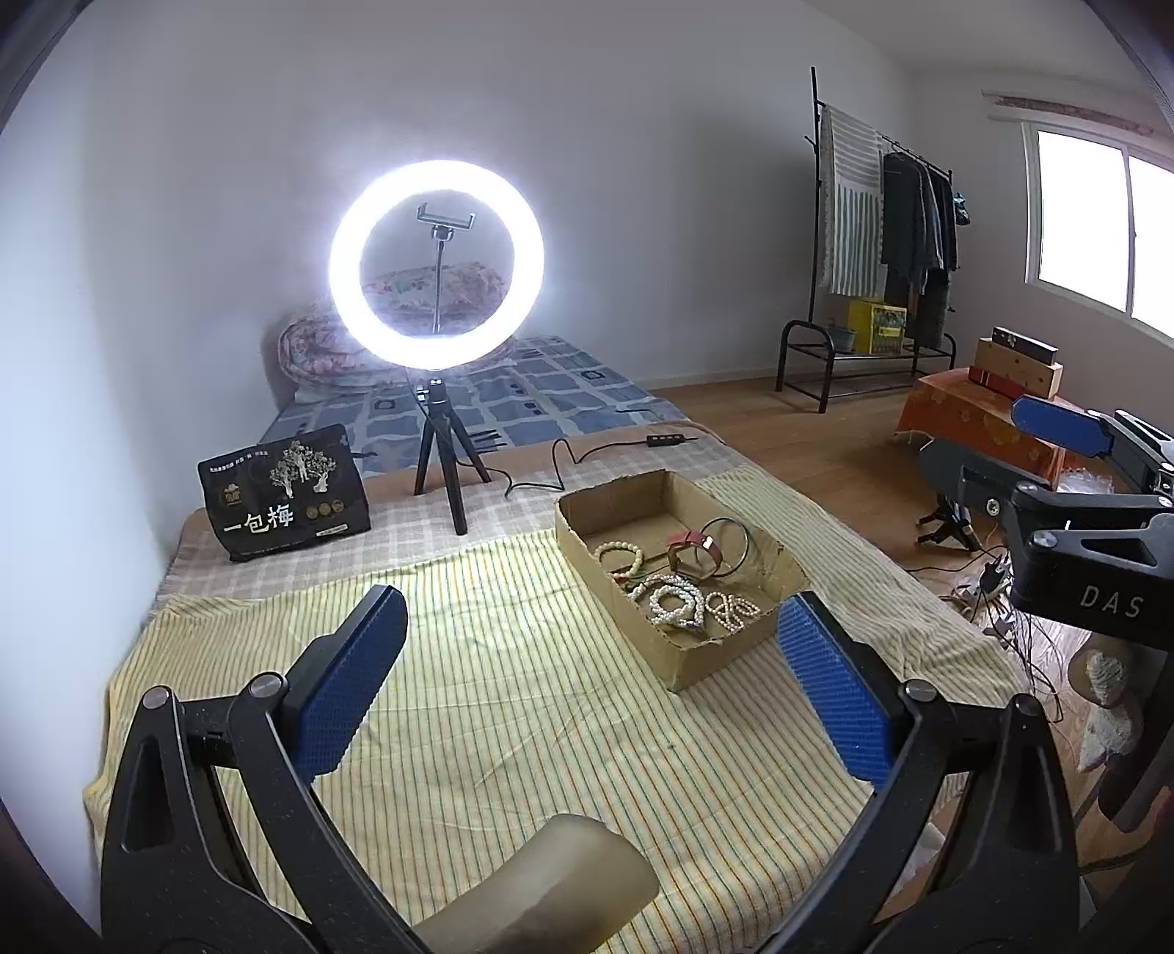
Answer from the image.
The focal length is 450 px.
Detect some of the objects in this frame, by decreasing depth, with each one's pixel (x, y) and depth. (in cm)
yellow box: [879, 327]; 190.7 cm
striped towel: [852, 216]; 164.2 cm
brown cardboard box: [643, 510]; 58.6 cm
white ring light: [441, 352]; 53.4 cm
black snack bag: [305, 489]; 52.1 cm
red bracelet: [690, 539]; 45.6 cm
beaded bracelet: [732, 613]; 42.1 cm
beaded bracelet: [690, 616]; 42.0 cm
striped towel: [513, 701]; 34.8 cm

